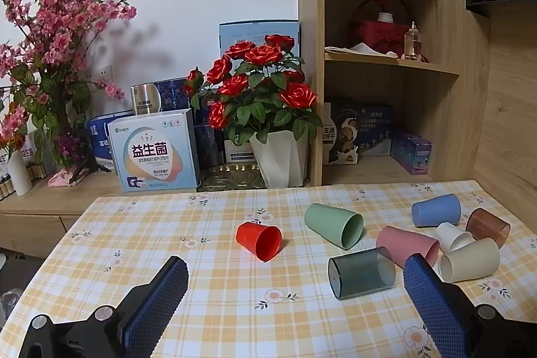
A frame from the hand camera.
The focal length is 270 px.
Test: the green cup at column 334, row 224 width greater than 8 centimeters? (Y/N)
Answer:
N
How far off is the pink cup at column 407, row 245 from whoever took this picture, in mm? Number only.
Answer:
418
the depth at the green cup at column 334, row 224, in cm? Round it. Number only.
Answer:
49
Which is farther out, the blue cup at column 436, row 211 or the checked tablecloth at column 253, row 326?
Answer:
blue cup
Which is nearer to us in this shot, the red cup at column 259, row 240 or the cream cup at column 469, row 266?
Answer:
cream cup
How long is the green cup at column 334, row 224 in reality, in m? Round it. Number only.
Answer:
0.13
